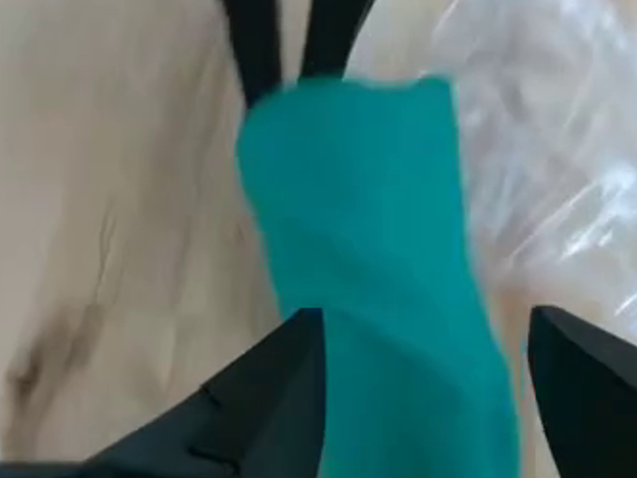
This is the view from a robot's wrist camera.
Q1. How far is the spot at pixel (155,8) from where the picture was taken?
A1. 21.4 centimeters

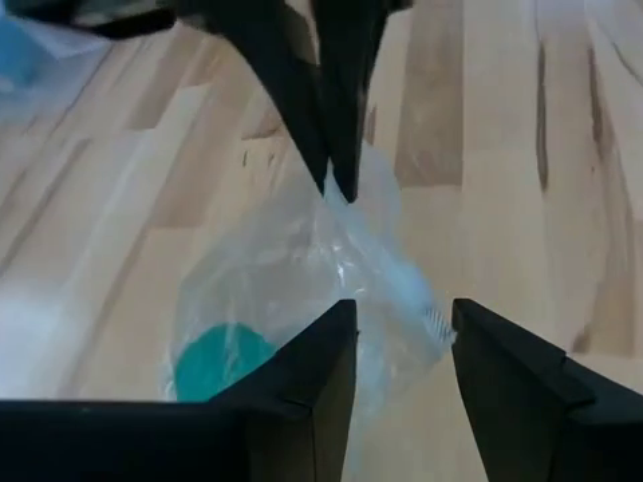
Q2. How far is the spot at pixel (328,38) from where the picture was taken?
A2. 13.4 centimeters

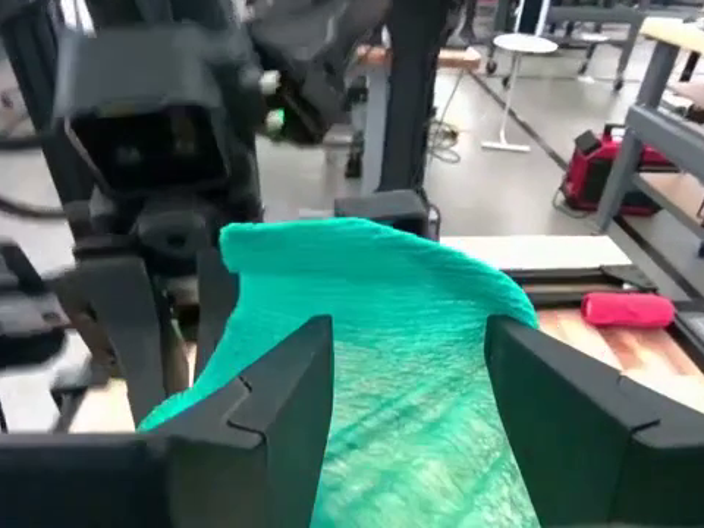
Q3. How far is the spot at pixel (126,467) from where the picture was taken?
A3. 3.4 centimeters

